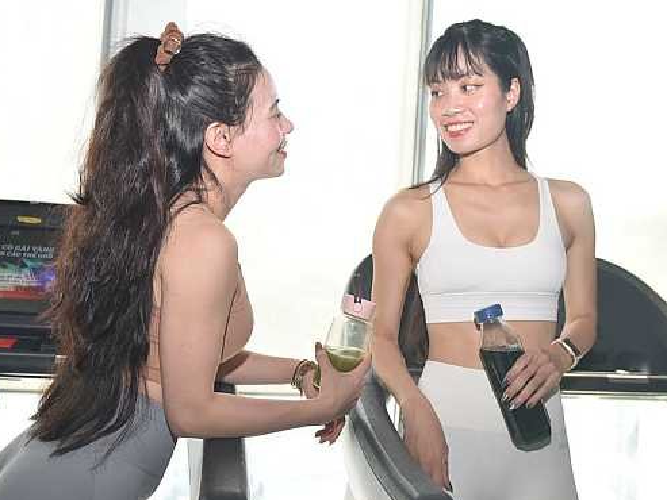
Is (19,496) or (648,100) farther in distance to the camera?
(648,100)

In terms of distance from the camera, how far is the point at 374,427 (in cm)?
153

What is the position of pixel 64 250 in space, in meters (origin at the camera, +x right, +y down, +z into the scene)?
(-0.44, 0.00, 1.41)

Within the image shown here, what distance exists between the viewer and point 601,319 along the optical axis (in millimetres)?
2112

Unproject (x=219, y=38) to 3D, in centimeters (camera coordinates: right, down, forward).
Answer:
(-18, -34, 139)

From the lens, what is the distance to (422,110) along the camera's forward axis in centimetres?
236

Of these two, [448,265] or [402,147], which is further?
[402,147]

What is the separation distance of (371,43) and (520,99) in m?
0.74

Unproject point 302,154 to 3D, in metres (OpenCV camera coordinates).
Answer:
(-0.09, -0.27, 2.37)

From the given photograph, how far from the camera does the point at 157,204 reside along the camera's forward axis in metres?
1.30

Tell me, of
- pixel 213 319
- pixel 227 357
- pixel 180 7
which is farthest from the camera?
pixel 180 7

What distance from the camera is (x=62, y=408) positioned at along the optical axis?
4.24 feet

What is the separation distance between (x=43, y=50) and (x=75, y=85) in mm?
118

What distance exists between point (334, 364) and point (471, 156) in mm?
609

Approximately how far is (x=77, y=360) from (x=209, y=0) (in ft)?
4.17

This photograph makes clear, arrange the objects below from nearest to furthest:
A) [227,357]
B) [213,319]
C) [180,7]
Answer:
[213,319], [227,357], [180,7]

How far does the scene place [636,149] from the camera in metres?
2.58

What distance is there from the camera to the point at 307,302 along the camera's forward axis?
249cm

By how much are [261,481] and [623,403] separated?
120 cm

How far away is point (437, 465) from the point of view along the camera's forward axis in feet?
5.26

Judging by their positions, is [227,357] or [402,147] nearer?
[227,357]

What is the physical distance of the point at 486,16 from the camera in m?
2.25

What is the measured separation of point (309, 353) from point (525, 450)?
1.01m
